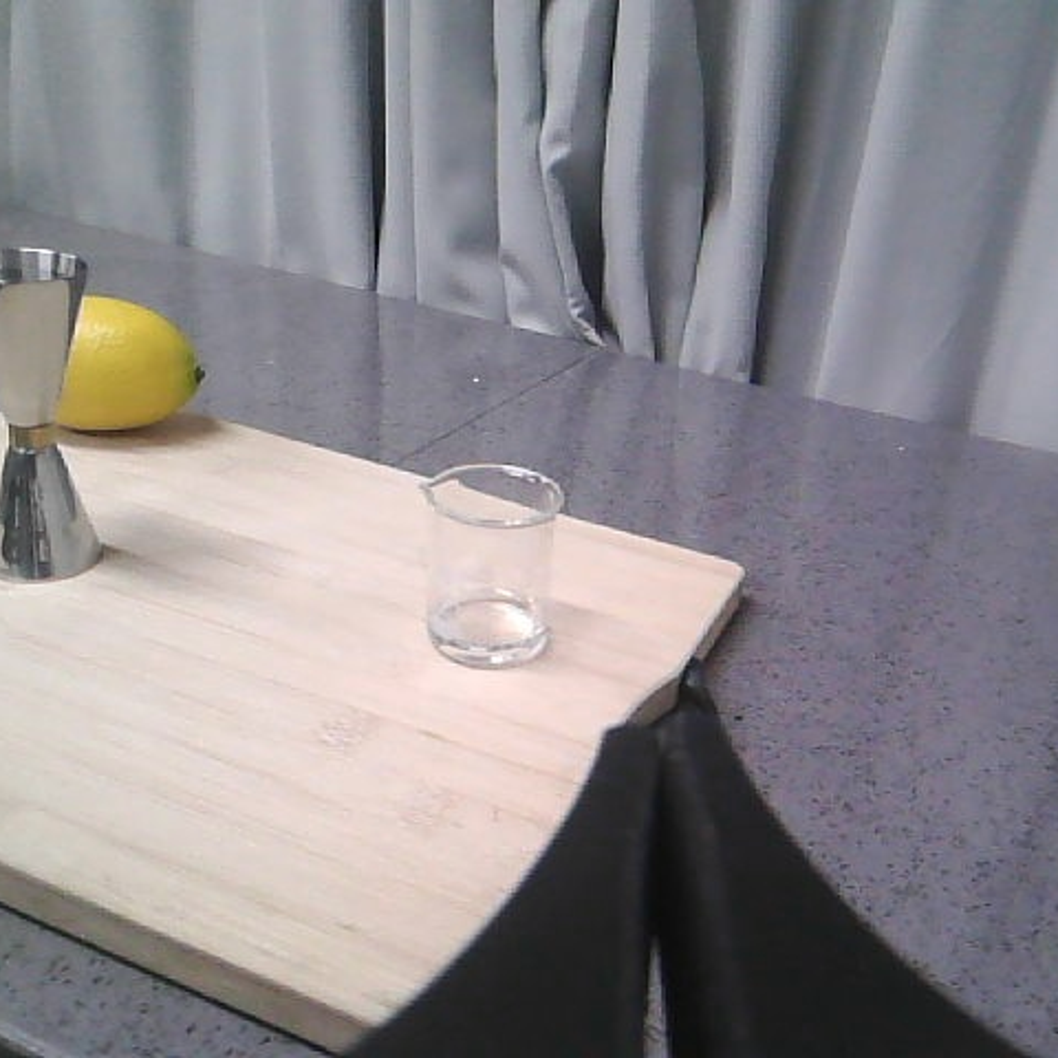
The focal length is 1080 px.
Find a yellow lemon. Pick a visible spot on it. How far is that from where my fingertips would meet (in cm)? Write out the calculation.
Where the fingertips would meet: at (675, 798), depth ~ 11.7 cm
Yellow lemon: at (135, 373), depth ~ 50.0 cm
Forward = object depth - fingertip depth = 50.0 - 11.7 = 38.3 cm
Right of the fingertips ~ -24.6 cm
Down from the fingertips ~ -9.2 cm
Distance = sqrt(forward**2 + right**2 + down**2) = sqrt(38.3**2 + (-24.6)**2 + (-9.2)**2) = 46.4 cm
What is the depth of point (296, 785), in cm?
31.9
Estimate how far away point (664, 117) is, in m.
0.746
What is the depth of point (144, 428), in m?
0.539
